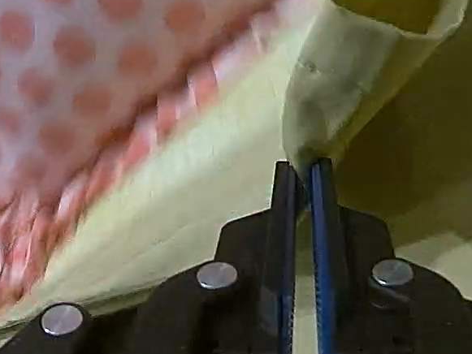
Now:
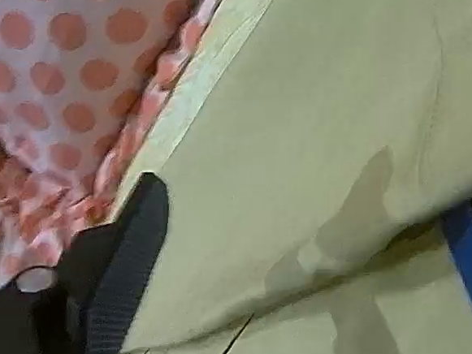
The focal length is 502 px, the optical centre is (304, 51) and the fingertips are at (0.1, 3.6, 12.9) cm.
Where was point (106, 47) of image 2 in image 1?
[109, 75]
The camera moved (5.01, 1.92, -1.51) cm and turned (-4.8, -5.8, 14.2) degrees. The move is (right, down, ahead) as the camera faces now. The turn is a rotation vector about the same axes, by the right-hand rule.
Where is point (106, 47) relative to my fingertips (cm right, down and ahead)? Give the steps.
Same point in image 1: (109, 75)
Lens distortion: large, but it mostly cancels out here
Corrected for the turn = (109, 75) rotated by (4.8, 5.8, -14.2) degrees = (172, 72)
Shift in x = 172 - 106 = 66 px
Pixels from centre = 172 - 304 = -132 px
Depth = (focal length · move right - pixels from centre · move ahead) / shift = (502 · 5.01 - (-132) · (-1.51)) / 66 = (2515.02 - 199.32) / 66 = 2315.7 / 66 = 35.1 cm
Right of the camera ≈ -14.7 cm
Down from the camera ≈ -0.3 cm
Offset = (right, down, depth) - fingertips = (-14.7, -0.3, 35.1) - (0.1, 3.6, 12.9) = (-14.8, -3.9, 22.2) cm
Would the fingertips close on that exact spot? no
